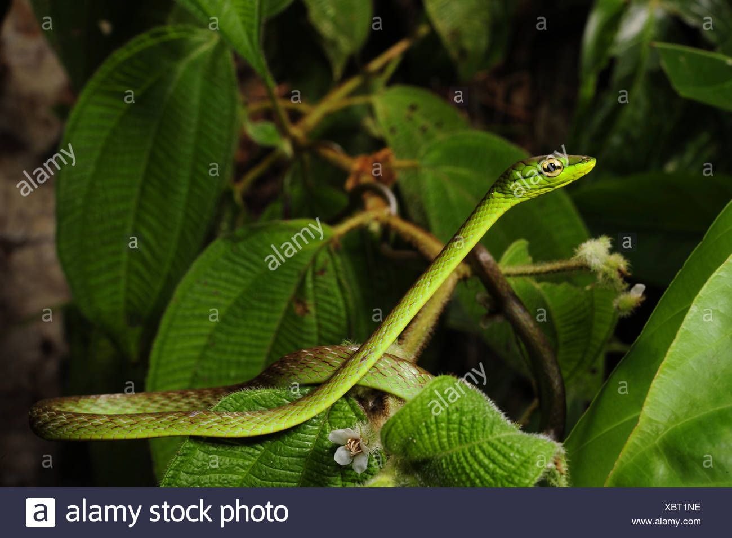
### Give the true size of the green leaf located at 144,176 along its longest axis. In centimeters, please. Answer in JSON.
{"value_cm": 8.1}

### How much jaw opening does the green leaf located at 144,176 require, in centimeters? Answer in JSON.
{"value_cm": 4.3}

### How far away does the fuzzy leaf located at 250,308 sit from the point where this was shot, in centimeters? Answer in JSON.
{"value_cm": 20.5}

